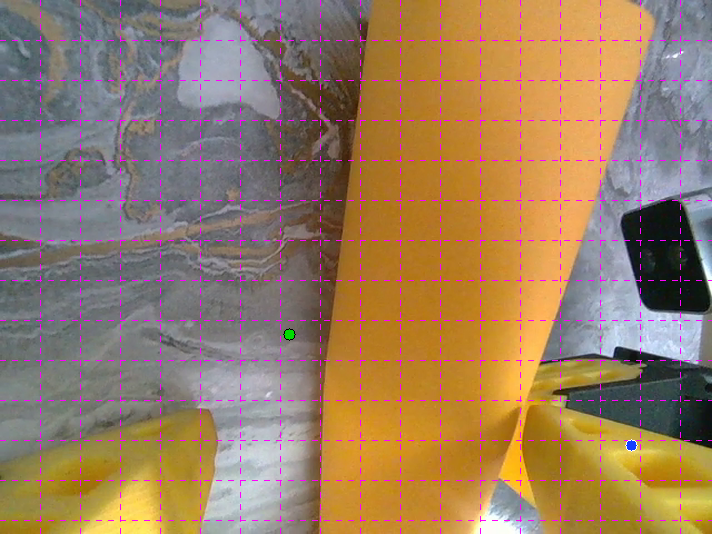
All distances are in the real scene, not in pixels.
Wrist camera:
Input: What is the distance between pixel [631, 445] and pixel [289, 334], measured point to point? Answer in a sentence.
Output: They're about 7.3 centimeters apart.
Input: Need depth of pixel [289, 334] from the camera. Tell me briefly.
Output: Looks like 10.8 centimeters.
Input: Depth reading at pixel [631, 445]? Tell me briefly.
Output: Roughly 7.1 centimeters.
